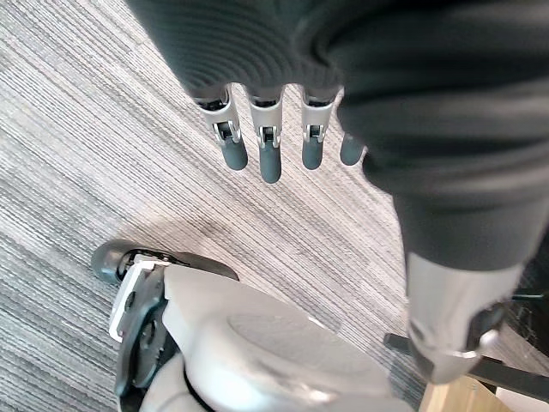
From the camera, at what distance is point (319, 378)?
78mm

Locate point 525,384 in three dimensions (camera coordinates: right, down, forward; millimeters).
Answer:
(281, 199, 294)

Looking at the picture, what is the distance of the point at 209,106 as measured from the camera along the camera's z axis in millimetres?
116

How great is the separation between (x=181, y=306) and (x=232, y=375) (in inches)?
1.66

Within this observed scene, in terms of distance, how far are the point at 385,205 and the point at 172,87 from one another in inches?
18.10

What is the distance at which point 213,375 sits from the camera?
0.257ft

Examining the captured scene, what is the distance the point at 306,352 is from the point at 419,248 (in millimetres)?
51

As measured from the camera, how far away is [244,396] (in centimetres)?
7.3

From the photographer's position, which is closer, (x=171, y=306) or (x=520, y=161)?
(x=520, y=161)

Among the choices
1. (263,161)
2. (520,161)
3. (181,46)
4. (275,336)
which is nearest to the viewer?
(520,161)

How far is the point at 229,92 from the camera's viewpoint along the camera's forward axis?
10.5 centimetres

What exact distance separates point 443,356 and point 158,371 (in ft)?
0.35

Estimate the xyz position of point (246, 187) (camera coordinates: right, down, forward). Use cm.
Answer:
(-6.1, -4.4, 44.4)

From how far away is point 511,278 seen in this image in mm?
61

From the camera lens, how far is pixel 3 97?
1.143 ft

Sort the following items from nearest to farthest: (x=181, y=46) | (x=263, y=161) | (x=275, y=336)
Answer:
(x=181, y=46) → (x=275, y=336) → (x=263, y=161)

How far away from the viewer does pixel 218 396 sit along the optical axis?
0.246 ft

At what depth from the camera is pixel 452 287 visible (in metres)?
0.06

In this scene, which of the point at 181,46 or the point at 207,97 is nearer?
the point at 181,46

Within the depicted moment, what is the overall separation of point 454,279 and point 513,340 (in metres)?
0.82

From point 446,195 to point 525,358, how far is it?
892mm

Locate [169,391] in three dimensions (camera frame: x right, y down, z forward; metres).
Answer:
(-0.036, 0.057, 0.083)

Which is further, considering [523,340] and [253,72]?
[523,340]
